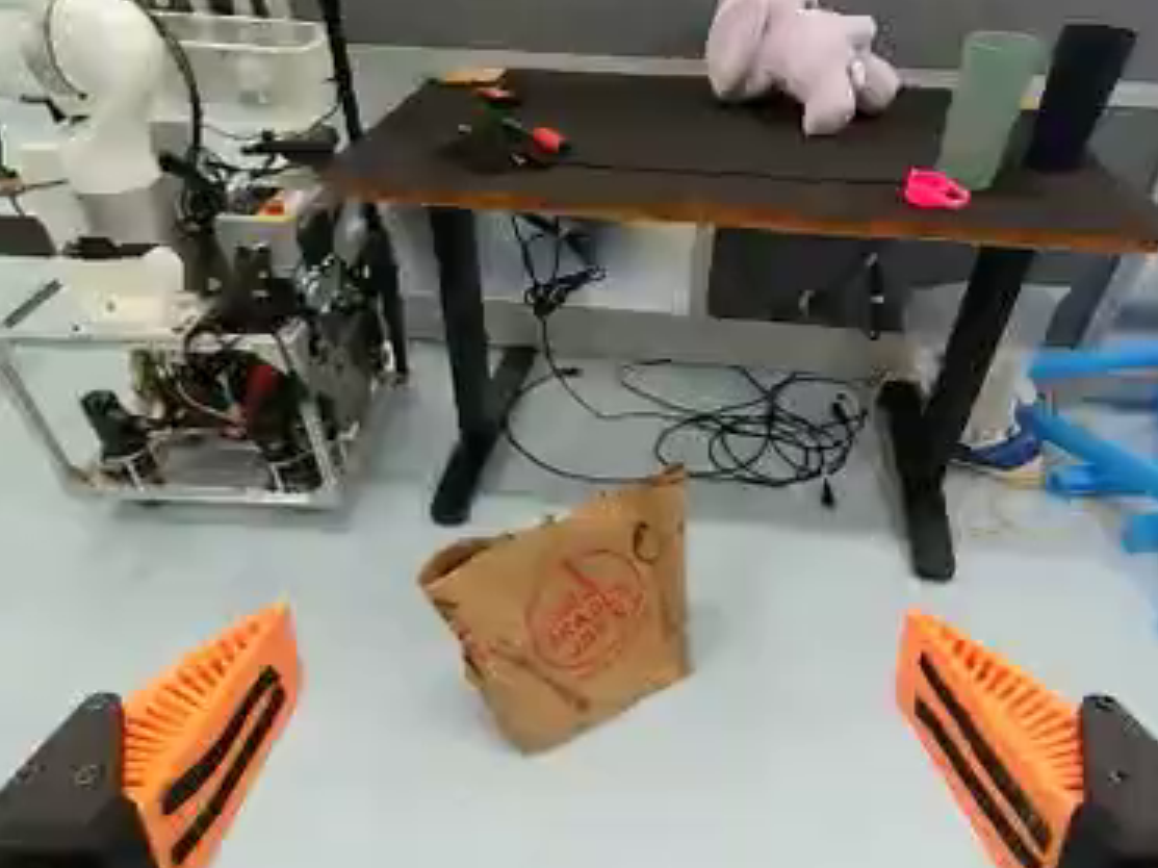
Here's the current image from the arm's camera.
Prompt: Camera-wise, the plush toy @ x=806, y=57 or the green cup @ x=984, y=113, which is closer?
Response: green cup

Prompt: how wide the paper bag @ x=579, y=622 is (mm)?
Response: 333

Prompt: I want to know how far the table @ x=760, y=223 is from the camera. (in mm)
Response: 942

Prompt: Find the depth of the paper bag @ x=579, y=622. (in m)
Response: 1.034

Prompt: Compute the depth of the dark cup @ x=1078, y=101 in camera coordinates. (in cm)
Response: 96.9

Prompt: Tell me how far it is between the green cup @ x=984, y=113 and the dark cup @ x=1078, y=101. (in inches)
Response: 6.9

